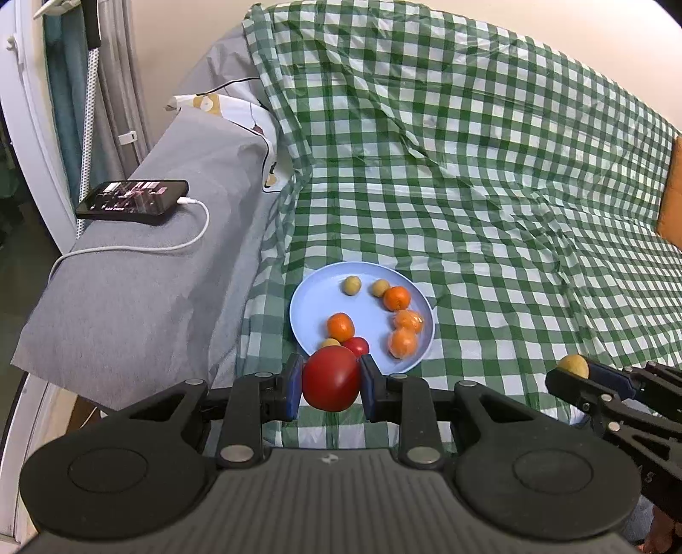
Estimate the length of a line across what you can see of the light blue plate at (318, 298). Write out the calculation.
Physical size ~ 19.9 cm
Edge pixels: (292, 296), (434, 333)
Size in pixels = sqrt((434 - 292)**2 + (333 - 296)**2) = 147 px
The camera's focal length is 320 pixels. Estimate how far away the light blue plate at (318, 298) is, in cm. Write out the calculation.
Distance from the camera = focal length * physical size / size in pixels = 320 * 19.9 / 147 = 43.3 cm
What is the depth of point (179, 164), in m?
0.40
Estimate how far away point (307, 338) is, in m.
0.40
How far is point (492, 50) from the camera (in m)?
0.53
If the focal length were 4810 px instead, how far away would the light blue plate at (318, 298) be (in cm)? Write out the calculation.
Distance from the camera = focal length * physical size / size in pixels = 4810 * 19.9 / 147 = 651.1 cm
